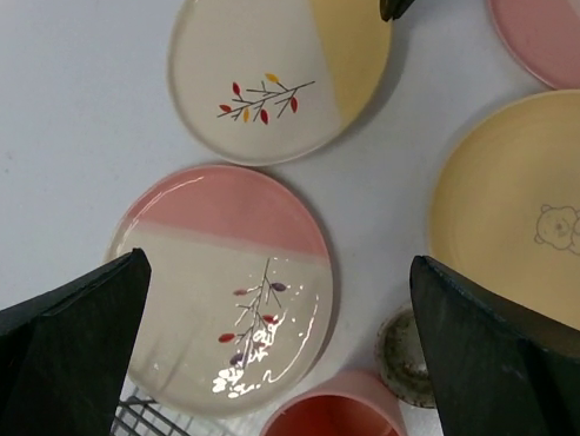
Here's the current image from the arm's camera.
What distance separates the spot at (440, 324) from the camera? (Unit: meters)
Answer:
Around 0.119m.
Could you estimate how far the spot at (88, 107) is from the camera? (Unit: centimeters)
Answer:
Depth: 45.6cm.
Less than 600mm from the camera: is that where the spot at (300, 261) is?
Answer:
yes
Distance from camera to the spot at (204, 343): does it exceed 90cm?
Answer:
no
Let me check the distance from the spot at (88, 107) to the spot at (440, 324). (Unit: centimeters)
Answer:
Best guess: 43.5cm.
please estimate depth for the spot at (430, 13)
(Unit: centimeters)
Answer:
Depth: 38.2cm.
